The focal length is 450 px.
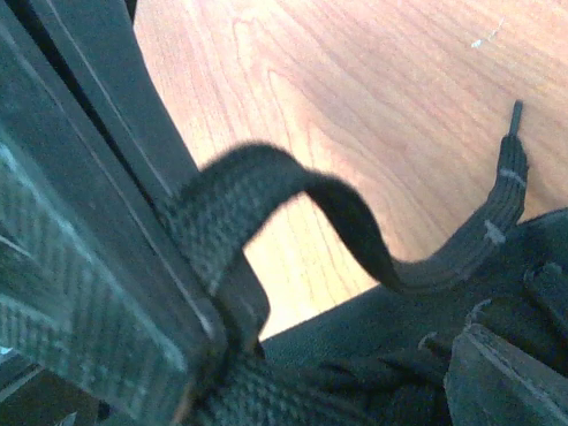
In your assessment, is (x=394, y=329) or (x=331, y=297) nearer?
(x=394, y=329)

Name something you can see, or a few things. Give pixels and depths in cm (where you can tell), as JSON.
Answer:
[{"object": "black lace", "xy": [277, 191]}, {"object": "shoe", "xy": [542, 295], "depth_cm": 11.3}]

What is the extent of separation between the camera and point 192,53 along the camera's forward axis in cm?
35.8

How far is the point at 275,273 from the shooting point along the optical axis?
0.697 feet

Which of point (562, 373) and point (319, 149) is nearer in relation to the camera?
point (562, 373)

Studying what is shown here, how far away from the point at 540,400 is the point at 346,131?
18.0 cm

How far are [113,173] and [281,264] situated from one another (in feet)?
0.560

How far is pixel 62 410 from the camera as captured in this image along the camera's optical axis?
0.266 ft

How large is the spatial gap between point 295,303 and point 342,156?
0.076 m

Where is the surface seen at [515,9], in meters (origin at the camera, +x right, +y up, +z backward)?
(0.111, 0.097, -0.213)

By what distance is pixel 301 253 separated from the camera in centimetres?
21.0

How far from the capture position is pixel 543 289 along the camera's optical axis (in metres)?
0.114

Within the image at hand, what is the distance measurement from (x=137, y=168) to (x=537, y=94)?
18.9cm

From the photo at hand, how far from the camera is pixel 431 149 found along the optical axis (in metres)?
0.201

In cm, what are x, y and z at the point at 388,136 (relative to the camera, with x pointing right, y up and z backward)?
(5.0, 3.7, -21.6)

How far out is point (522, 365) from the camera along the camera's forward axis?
0.074 meters

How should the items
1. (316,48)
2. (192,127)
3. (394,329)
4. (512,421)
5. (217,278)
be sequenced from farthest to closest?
(192,127)
(316,48)
(394,329)
(512,421)
(217,278)

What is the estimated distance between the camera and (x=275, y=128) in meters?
0.262
